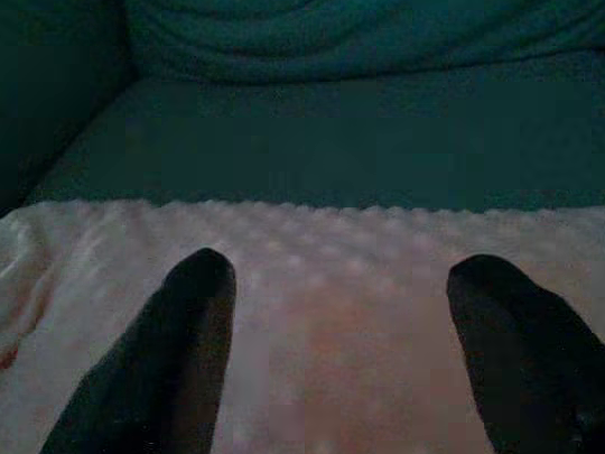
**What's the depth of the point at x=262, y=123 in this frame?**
about 44.3 centimetres

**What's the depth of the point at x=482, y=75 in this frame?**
about 42.4 centimetres

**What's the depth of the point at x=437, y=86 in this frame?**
about 42.6 centimetres

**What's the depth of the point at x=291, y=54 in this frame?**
about 46.7 centimetres

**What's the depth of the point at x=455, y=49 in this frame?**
about 43.4 centimetres

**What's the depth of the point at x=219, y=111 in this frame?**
about 47.2 centimetres

